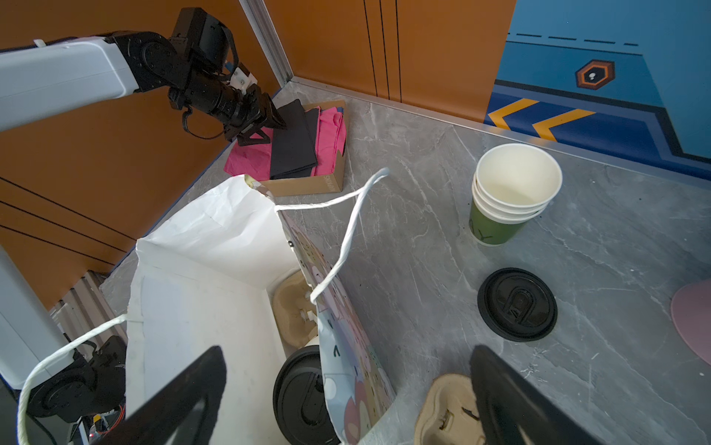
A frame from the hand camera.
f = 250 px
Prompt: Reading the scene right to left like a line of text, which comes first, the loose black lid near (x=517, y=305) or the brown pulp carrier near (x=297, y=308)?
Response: the loose black lid

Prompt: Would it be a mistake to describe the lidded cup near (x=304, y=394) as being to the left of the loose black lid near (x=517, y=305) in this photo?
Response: no

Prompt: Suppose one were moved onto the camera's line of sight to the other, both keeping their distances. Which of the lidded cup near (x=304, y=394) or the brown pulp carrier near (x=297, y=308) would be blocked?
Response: the brown pulp carrier

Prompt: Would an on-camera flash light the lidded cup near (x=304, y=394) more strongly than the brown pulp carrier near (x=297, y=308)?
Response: yes

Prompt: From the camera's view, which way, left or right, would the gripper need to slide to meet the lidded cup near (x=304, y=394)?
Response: left

